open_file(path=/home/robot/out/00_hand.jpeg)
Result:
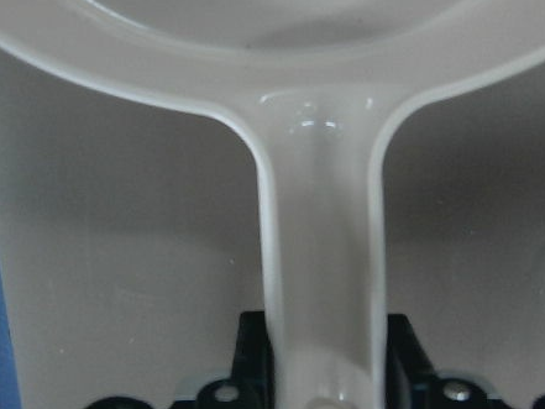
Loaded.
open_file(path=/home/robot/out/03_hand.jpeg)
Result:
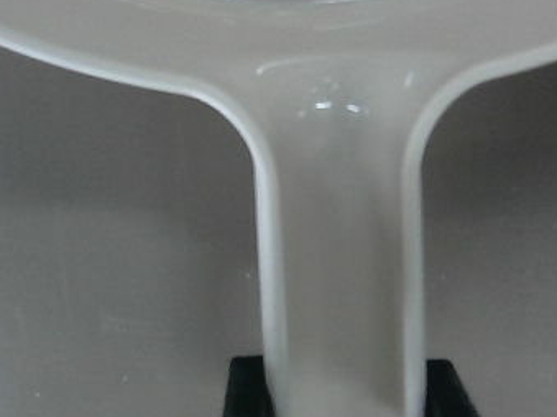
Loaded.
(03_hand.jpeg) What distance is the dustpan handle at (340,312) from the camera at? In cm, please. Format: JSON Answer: {"result_cm": 15.1}
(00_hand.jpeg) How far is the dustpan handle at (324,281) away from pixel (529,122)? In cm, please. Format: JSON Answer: {"result_cm": 9.8}
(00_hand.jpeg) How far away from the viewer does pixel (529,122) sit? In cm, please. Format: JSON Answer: {"result_cm": 20.1}
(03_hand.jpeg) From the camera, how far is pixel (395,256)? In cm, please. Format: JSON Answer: {"result_cm": 14.6}
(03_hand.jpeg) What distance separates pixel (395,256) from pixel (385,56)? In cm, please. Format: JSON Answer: {"result_cm": 3.9}
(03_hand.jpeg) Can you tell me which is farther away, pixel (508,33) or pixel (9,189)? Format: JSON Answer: {"result": "pixel (9,189)"}
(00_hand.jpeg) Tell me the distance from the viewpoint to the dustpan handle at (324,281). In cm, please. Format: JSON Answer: {"result_cm": 16.4}
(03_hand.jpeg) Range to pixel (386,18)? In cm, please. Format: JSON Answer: {"result_cm": 17.8}
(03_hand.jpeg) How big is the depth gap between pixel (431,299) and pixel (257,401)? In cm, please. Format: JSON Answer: {"result_cm": 8.7}
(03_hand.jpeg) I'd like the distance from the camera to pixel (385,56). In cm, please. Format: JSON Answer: {"result_cm": 14.9}
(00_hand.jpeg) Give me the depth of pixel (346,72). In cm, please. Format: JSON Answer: {"result_cm": 17.2}
